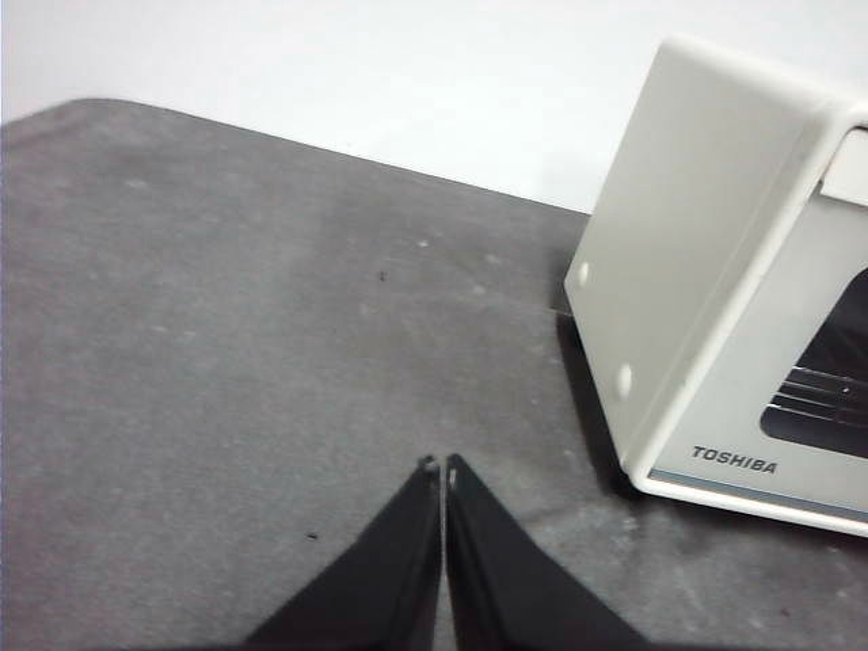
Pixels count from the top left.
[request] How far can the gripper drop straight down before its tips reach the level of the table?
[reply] around 12.5 centimetres
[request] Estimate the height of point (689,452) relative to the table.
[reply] around 5.1 centimetres
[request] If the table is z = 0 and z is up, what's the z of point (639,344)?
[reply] around 7.5 centimetres
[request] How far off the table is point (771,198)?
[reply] around 16.6 centimetres
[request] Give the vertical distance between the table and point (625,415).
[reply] around 4.6 centimetres
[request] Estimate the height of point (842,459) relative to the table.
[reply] around 6.5 centimetres
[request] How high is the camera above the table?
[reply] around 21.2 centimetres
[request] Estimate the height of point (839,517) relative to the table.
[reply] around 3.2 centimetres
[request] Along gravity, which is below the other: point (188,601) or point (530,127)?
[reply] point (188,601)
